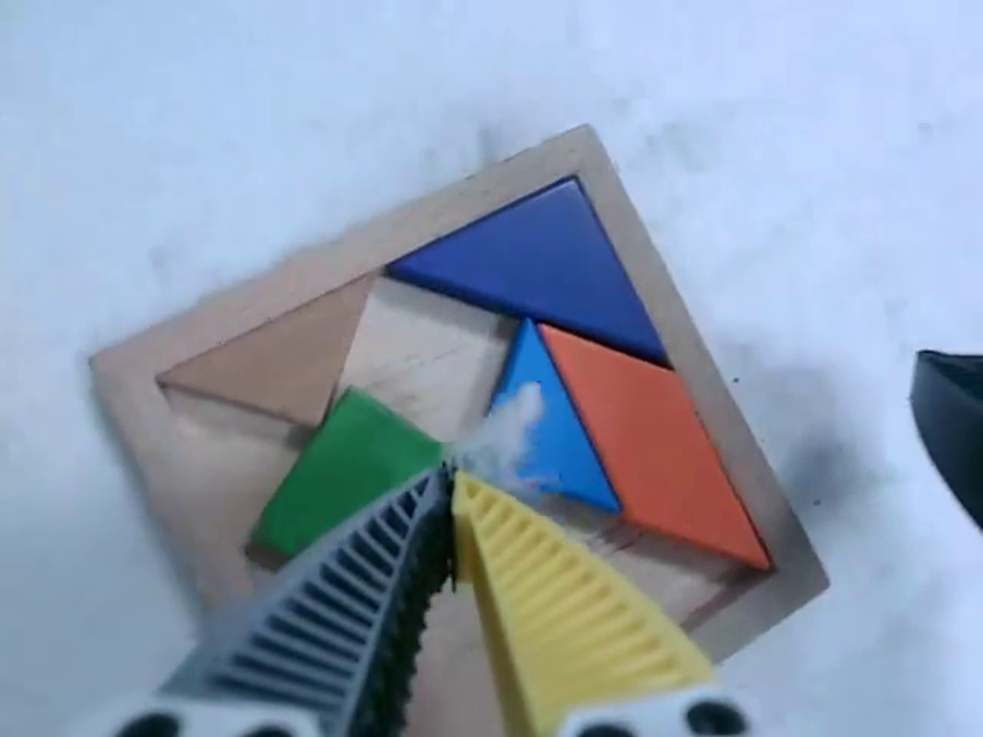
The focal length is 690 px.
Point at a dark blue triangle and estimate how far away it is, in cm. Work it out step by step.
Pixel: (530, 261)
Edges: (525, 318), (568, 178)
Size in the image = sqrt((568 - 525)^2 + (318 - 178)^2) = 146 px
True size: about 3.5 cm
Distance = focal length * true size / size in the image = 690 * 3.5 / 146 = 16.5 cm
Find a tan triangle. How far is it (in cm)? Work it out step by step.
Pixel: (284, 361)
Edges: (264, 324), (313, 425)
Size in the image = sqrt((313 - 264)^2 + (425 - 324)^2) = 112 px
True size: about 2.4 cm
Distance = focal length * true size / size in the image = 690 * 2.4 / 112 = 14.8 cm
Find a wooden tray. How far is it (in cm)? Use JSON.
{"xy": [346, 258], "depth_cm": 15.2}
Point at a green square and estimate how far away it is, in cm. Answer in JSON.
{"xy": [346, 469], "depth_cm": 14.9}
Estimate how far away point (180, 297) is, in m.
0.15
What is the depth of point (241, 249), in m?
0.16
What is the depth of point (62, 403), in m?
0.15
